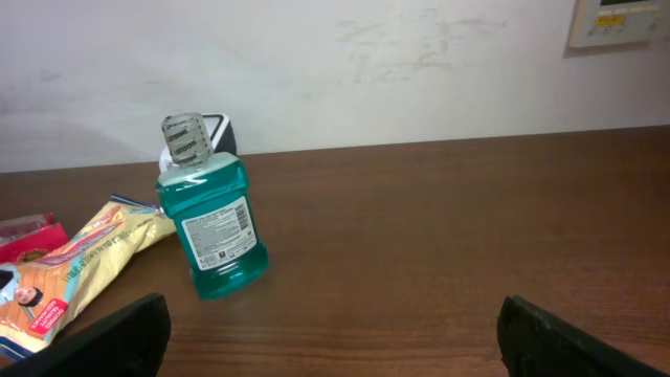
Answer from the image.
The bottle: how far in front of the fingers, along the direction the hand points?
A) 0.278 metres
B) 0.181 metres
B
In this image, how far are the gripper's fingertips from the yellow snack bag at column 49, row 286?
A) 0.338 metres
B) 0.540 metres
C) 0.863 metres
A
Checking alignment with the bottle: does the arm go left or right?
A) left
B) right
A
